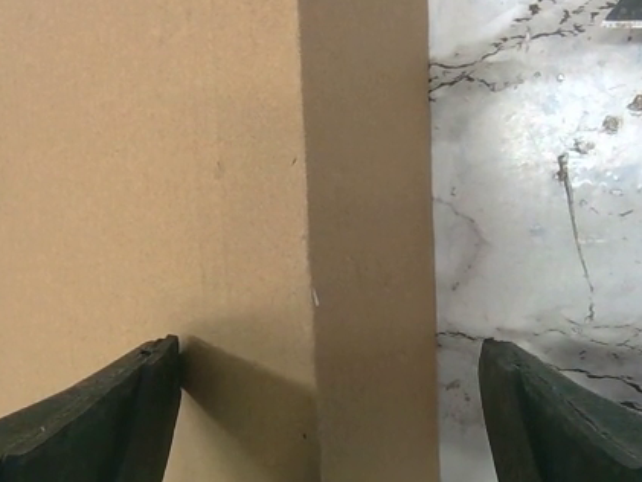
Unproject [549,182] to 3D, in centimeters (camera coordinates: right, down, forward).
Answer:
(6.1, -1.6, 15.7)

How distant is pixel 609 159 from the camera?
148mm

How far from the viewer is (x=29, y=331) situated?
0.19 m

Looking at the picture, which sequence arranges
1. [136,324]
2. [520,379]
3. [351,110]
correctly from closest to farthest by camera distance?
[520,379]
[351,110]
[136,324]

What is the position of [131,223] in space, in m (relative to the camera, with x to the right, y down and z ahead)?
(-0.048, -0.004, 0.157)

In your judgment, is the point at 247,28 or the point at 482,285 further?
the point at 482,285

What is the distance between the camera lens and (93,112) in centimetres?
16.4

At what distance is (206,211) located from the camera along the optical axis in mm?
141

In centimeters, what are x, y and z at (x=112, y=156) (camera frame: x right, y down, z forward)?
(-5.4, -2.2, 16.0)

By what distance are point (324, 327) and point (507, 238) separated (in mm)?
64

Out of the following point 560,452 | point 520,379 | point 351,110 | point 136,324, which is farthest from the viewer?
point 136,324

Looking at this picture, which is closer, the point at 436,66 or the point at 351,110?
the point at 351,110

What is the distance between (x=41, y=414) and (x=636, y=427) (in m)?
0.09

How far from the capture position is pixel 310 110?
0.416 ft

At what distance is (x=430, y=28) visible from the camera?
0.17 metres

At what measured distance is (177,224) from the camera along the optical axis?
0.15m

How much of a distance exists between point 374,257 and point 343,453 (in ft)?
0.16

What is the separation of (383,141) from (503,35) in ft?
0.16

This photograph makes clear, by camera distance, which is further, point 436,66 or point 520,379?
point 436,66

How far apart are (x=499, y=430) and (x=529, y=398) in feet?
0.09

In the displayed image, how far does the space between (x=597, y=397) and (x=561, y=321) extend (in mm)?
61

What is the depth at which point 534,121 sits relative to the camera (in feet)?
0.52

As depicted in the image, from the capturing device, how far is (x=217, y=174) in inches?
5.47
